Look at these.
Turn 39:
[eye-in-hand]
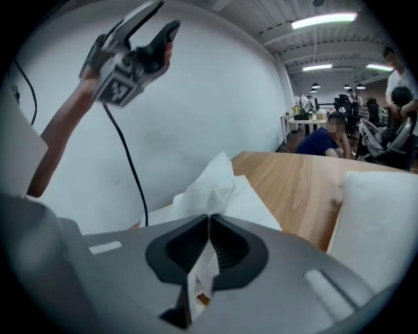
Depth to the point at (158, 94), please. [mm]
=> ~538 millimeters.
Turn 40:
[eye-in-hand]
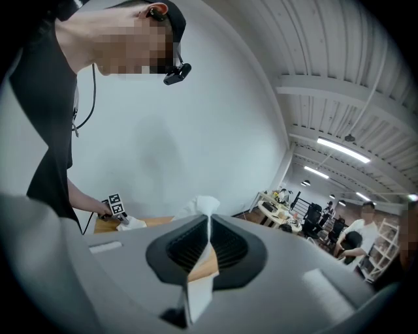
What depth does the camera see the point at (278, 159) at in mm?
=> ~2956 millimeters.
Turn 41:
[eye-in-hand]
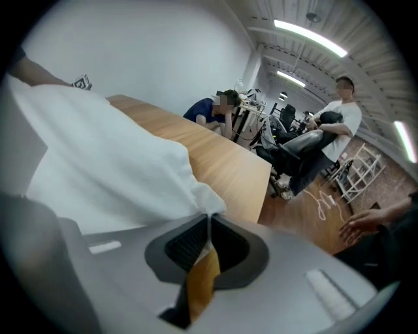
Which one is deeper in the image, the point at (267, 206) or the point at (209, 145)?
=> The point at (267, 206).
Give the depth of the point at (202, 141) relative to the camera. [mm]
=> ~248 millimeters.
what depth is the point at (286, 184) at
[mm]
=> ~1329 millimeters.
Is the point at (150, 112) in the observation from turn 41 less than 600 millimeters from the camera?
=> Yes.
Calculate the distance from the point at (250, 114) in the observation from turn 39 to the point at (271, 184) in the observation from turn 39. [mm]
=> ~1250 millimeters.
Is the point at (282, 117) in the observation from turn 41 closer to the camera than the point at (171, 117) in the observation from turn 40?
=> No.
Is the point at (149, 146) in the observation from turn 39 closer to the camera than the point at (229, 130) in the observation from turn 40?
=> Yes.
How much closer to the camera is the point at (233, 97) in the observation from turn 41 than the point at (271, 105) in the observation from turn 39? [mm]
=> 836 millimeters.
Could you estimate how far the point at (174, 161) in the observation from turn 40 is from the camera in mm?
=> ~867 millimeters.
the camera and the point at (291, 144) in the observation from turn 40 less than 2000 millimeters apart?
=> No.
